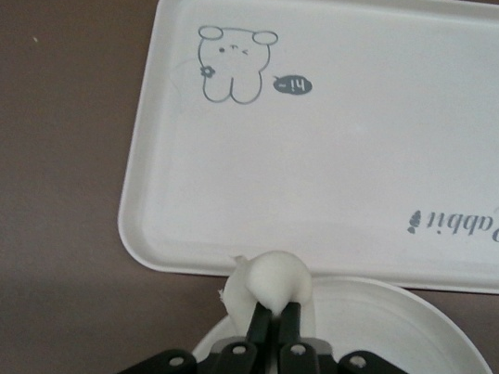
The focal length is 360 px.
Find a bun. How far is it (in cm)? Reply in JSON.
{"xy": [267, 282], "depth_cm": 15.4}
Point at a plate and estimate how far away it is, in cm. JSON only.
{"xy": [417, 338], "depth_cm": 21.8}
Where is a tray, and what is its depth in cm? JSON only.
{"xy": [371, 124], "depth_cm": 26.0}
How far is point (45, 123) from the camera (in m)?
0.247
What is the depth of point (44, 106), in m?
0.250
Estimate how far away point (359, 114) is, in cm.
26.1
